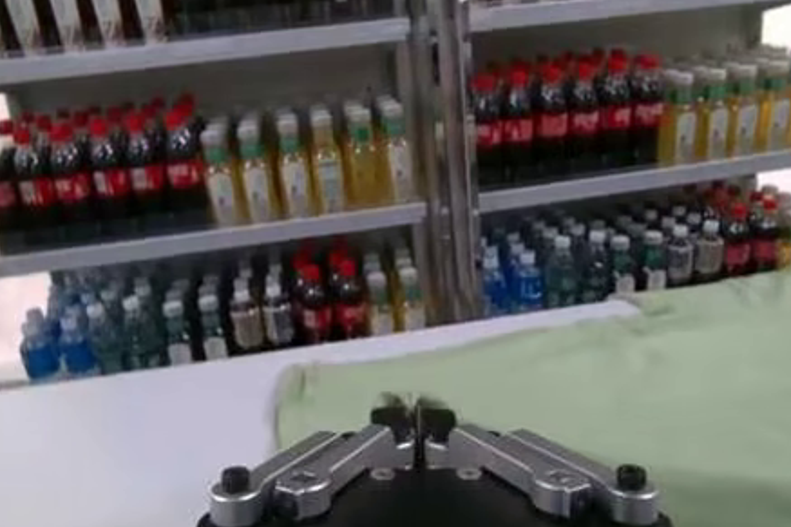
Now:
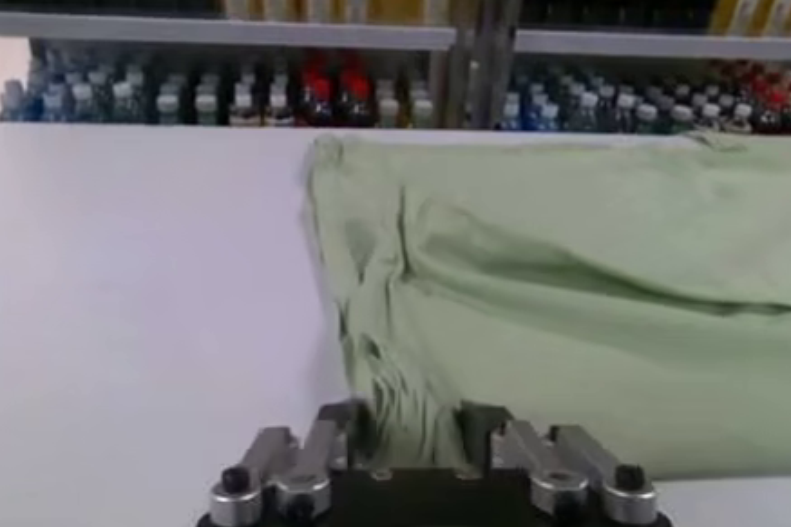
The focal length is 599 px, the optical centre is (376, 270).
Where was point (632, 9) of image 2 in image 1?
[582, 159]
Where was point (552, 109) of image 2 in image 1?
[530, 256]
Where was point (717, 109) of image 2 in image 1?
[686, 229]
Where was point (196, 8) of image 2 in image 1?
[191, 223]
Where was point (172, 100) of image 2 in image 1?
[177, 305]
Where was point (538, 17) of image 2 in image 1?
[499, 178]
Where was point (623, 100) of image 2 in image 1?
[594, 236]
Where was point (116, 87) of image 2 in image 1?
[126, 301]
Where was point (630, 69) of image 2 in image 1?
[598, 203]
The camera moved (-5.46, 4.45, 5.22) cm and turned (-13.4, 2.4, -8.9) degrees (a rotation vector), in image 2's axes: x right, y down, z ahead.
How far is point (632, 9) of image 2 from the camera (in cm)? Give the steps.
Match in image 1: (582, 159)
Lens distortion: small
Without the rotation = (582, 159) rotated by (13.4, -2.4, 8.9) degrees = (594, 42)
Disparity in x = 594 - 632 = -38 px
Pixels from centre = 594 - 376 = 218 px
Depth = (focal length · move right - pixels from centre · move ahead) / disparity = (599 · (-5.46) - 218 · 5.22) / (-38) = (-3270.54 - 1137.96) / (-38) = -4408.5 / (-38) = 116.0 cm
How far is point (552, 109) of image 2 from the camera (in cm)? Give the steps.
Match in image 1: (530, 256)
Lens distortion: small
Without the rotation = (530, 256) rotated by (13.4, -2.4, 8.9) degrees = (519, 137)
Disparity in x = 519 - 552 = -33 px
Pixels from centre = 519 - 376 = 143 px
Depth = (focal length · move right - pixels from centre · move ahead) / disparity = (599 · (-5.46) - 143 · 5.22) / (-33) = (-3270.54 - 746.46) / (-33) = -4017 / (-33) = 121.7 cm
